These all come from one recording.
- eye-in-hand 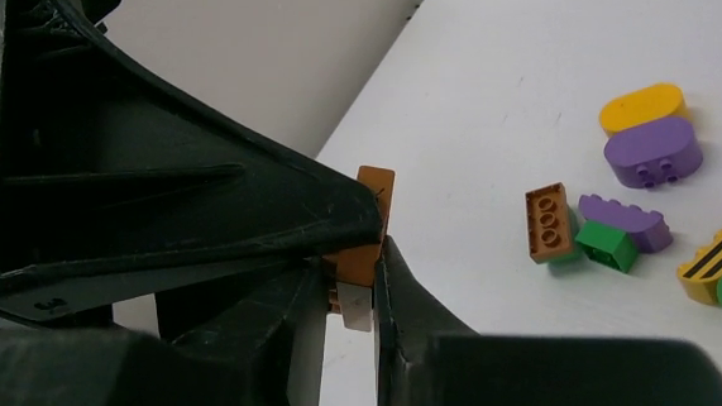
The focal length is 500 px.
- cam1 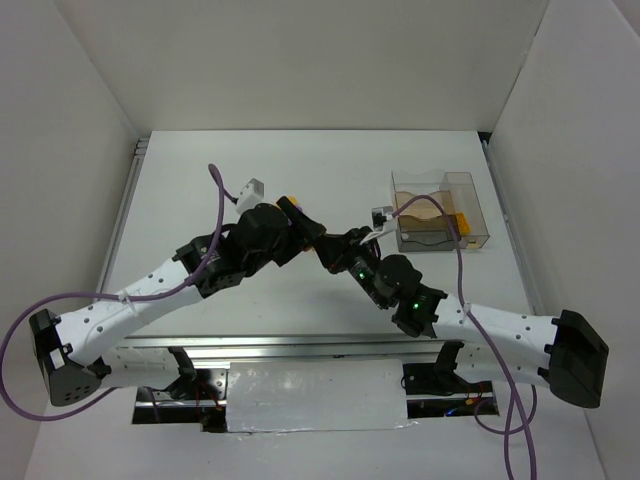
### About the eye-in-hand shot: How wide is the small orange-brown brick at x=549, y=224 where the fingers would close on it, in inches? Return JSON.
{"answer_in": 1.3}

